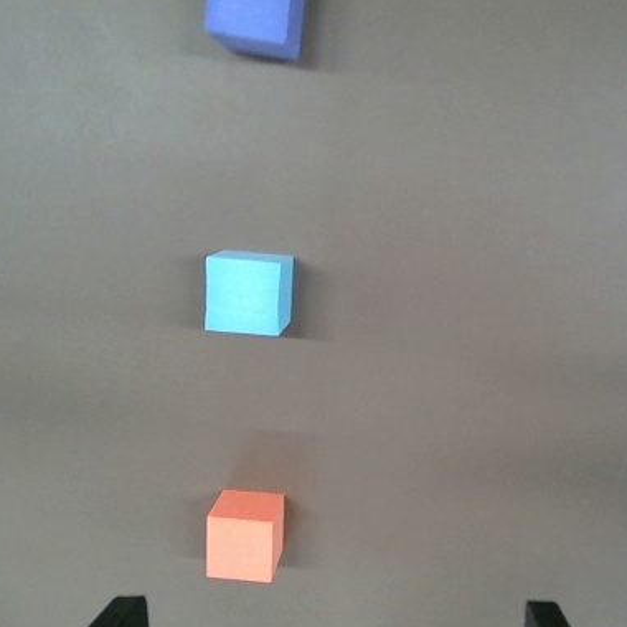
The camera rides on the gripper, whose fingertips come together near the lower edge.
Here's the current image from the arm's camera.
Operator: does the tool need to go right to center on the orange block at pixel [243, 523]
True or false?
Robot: false
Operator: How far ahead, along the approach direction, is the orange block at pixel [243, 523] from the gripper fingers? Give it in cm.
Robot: 40cm
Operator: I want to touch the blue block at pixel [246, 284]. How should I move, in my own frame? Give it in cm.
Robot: left by 10cm, up by 10cm, forward by 36cm
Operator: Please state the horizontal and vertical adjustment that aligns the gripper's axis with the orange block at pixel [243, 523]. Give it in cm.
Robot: left by 11cm, down by 11cm
